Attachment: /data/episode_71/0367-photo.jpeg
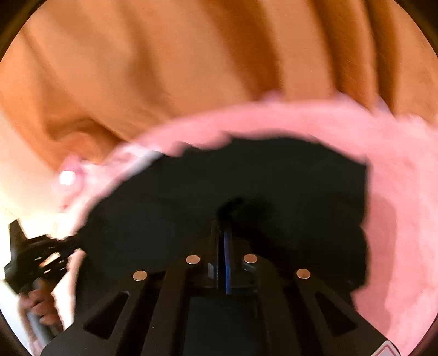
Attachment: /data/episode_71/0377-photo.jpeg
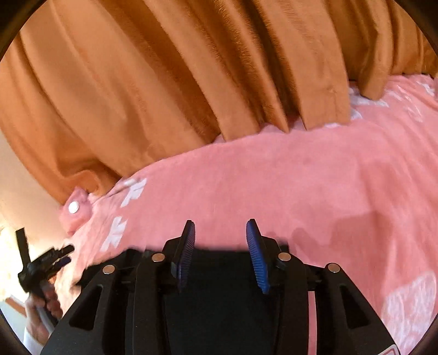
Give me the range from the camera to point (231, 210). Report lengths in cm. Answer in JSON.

{"result_cm": 31.1}

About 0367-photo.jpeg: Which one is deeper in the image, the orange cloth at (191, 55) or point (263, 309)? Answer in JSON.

{"result": "orange cloth at (191, 55)"}

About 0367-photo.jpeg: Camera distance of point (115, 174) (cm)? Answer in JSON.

{"result_cm": 32.7}

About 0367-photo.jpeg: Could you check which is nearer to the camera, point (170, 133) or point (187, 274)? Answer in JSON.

{"result": "point (187, 274)"}

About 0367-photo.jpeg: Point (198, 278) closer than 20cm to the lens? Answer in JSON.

{"result": true}

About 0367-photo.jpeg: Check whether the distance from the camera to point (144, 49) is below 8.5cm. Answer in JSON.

{"result": false}

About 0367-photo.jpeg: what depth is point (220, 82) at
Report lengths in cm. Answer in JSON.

{"result_cm": 23.0}

